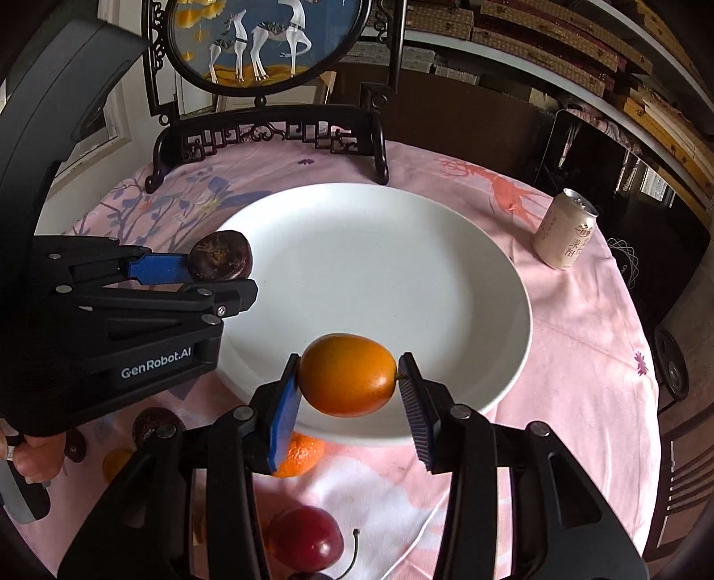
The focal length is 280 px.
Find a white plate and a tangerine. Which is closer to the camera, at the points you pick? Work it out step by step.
White plate: pixel (378, 263), depth ≈ 24.3 cm
Tangerine: pixel (346, 373), depth ≈ 9.5 cm
Comparison: 9.5 < 24.3
Answer: tangerine
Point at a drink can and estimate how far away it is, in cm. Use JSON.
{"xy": [566, 228], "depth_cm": 23.5}
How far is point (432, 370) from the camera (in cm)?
17.8
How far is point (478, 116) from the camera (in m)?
0.76
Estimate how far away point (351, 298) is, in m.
0.21
